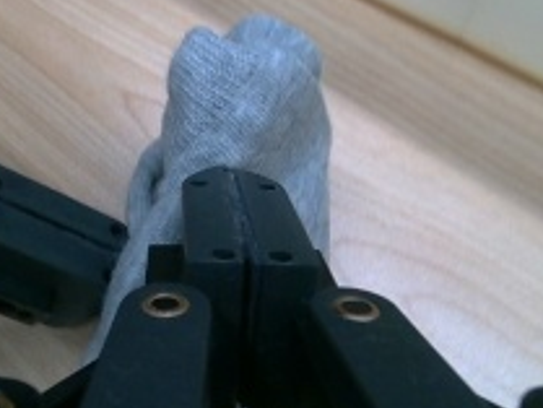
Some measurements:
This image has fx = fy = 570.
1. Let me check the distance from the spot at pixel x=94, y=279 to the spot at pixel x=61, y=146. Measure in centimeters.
6.1 cm
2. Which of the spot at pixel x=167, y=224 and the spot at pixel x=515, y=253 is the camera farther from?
the spot at pixel x=515, y=253
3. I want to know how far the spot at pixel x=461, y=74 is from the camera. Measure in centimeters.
18.3 cm
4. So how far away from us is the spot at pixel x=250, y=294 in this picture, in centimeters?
7.4 cm
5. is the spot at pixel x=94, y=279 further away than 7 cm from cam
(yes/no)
yes
